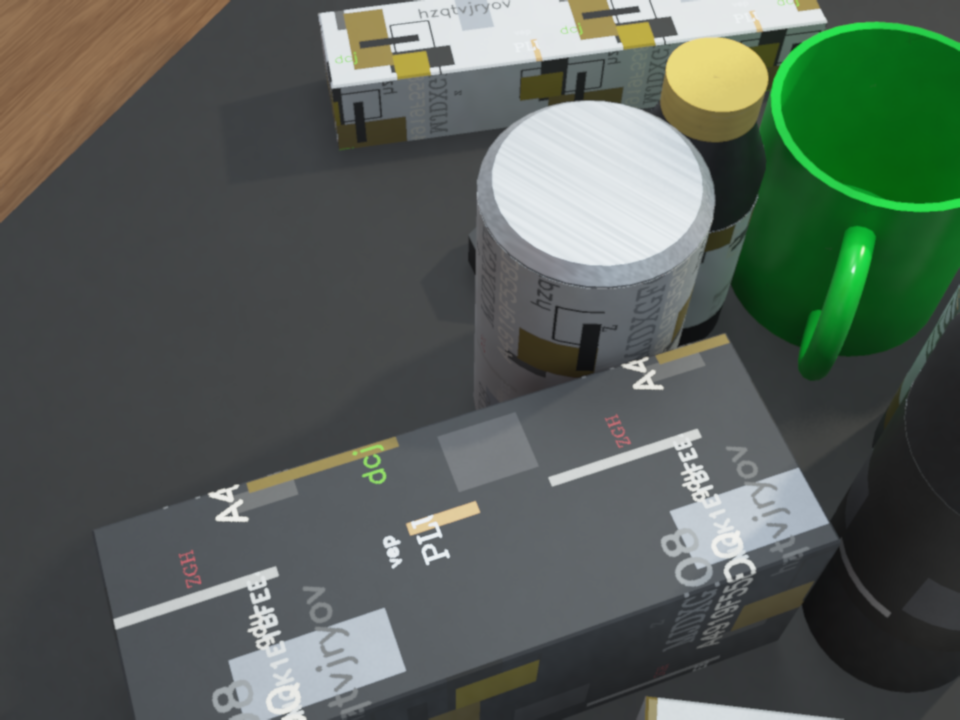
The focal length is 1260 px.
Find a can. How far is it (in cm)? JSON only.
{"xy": [583, 245], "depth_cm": 33.5}
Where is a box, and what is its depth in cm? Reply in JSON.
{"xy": [480, 559], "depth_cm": 33.2}
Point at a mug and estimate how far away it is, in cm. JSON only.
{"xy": [871, 144], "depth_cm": 47.8}
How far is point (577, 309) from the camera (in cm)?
34.3
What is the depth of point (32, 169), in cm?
138.8
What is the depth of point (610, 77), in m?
0.504
